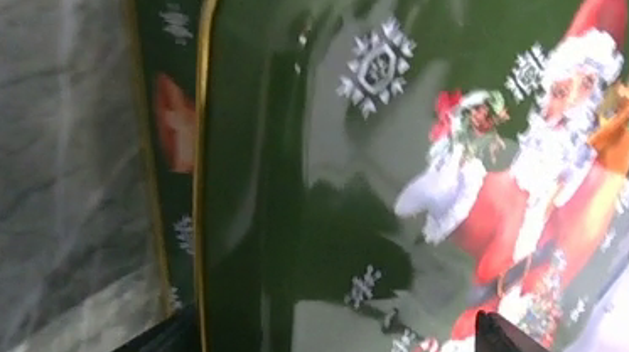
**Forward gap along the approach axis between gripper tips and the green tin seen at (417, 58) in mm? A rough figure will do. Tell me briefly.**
Close to 7 millimeters.

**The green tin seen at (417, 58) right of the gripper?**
Yep

